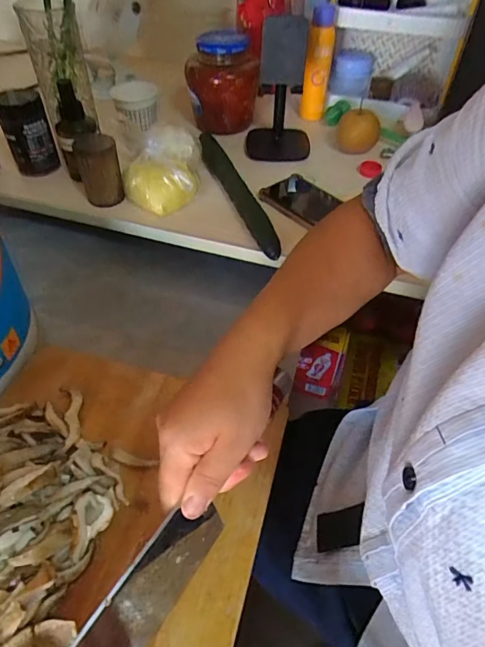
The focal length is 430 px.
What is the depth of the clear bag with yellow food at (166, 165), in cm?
59.9
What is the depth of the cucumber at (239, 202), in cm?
60.3
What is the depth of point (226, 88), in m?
0.672
